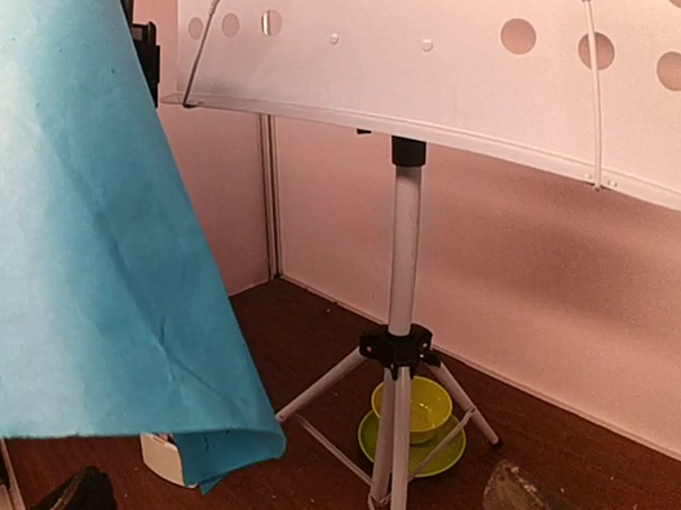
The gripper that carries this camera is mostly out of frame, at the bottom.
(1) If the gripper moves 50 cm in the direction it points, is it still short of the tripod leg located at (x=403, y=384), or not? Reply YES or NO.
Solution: NO.
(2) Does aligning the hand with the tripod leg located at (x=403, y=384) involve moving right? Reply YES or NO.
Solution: YES.
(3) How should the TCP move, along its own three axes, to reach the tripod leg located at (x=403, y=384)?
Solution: Right 8.7 cm, down 13.4 cm, forward 20.1 cm.
